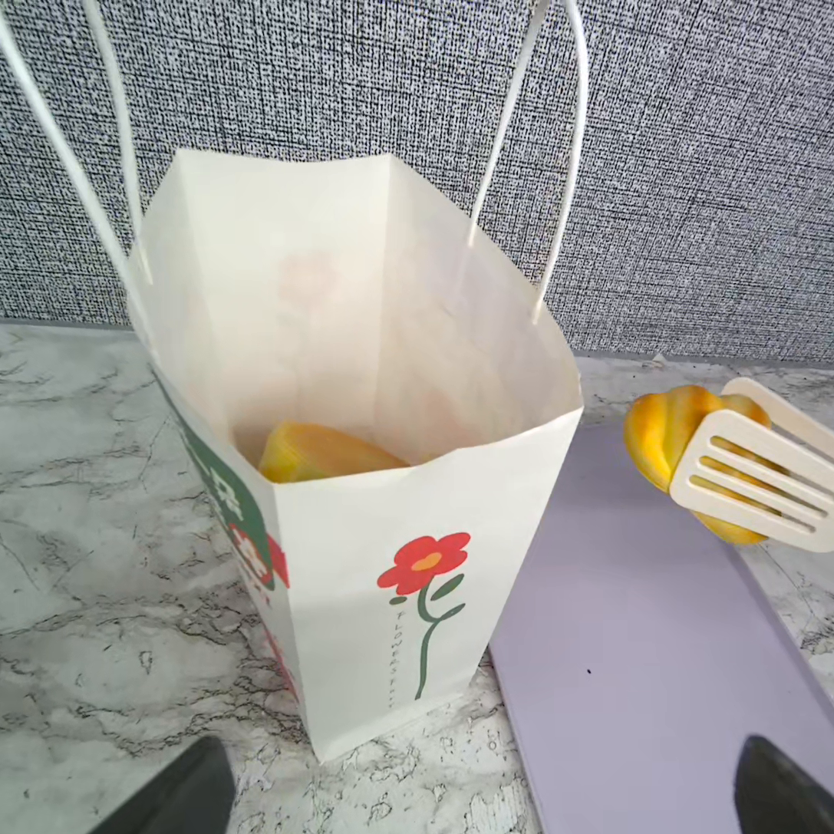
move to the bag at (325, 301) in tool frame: Left: 9.2 cm; up: 3.0 cm; forward: 27.3 cm.
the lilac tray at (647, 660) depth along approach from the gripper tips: 24.1 cm.
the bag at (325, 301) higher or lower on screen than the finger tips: Higher.
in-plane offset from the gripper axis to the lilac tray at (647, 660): Right: 14.1 cm; down: 22.6 cm.
